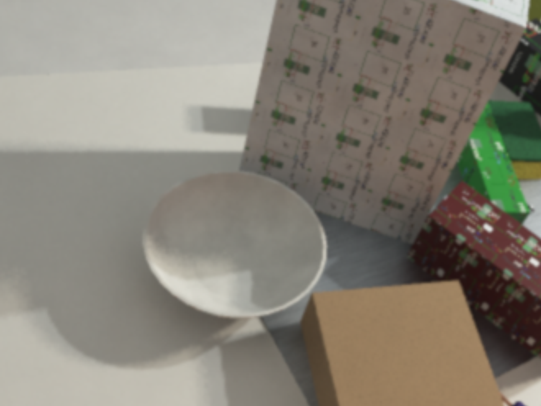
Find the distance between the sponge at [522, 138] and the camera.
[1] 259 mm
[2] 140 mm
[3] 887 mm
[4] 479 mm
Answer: [3]
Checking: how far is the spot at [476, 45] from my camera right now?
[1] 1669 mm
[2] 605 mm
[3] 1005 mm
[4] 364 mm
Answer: [2]
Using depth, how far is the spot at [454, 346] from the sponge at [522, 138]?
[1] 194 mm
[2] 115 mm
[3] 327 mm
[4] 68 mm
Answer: [3]
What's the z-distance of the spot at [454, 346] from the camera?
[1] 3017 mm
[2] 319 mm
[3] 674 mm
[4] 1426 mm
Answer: [3]
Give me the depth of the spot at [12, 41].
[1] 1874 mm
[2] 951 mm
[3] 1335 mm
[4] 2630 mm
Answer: [1]
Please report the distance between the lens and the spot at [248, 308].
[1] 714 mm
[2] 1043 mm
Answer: [1]
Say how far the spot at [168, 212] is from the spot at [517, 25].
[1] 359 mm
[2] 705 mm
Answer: [1]
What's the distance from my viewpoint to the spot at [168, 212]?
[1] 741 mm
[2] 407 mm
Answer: [1]
